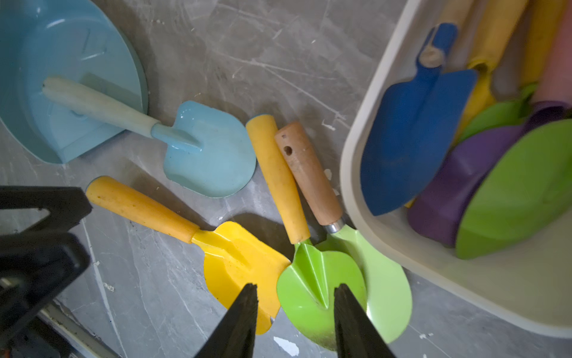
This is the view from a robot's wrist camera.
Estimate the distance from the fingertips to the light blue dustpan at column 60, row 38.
32.1 centimetres from the fingertips.
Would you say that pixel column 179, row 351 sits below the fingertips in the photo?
Yes.
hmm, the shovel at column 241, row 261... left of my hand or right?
Looks like left.
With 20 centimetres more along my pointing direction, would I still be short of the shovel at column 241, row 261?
no
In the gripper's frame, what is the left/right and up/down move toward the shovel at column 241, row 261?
The gripper should go 4.9 centimetres left and 6.2 centimetres down.
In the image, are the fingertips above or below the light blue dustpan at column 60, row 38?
In the image, the fingertips are below the light blue dustpan at column 60, row 38.
